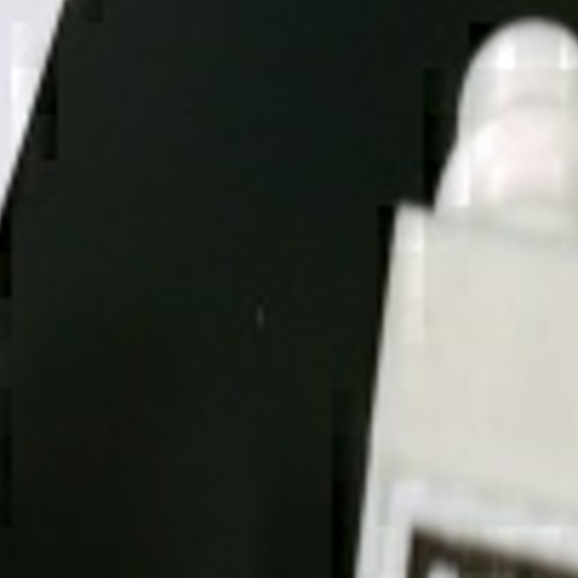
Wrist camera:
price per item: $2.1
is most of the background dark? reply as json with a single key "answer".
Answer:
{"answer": "yes"}
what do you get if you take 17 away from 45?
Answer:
taking 17 away from 45 leaves 28.
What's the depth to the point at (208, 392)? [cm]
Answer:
approximately 13.1 centimeters
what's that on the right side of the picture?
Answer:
it's a blurry whitish object with a boxy body and a rounded end at the top.
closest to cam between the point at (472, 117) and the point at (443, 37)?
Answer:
the point at (472, 117)
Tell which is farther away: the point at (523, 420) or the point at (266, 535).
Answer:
the point at (266, 535)
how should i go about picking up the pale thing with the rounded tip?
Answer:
grip it gently by its flat sides and keep clear of the rounded tip.
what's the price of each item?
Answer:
$2.1 per item
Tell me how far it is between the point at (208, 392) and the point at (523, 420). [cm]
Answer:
approximately 5.6 centimeters
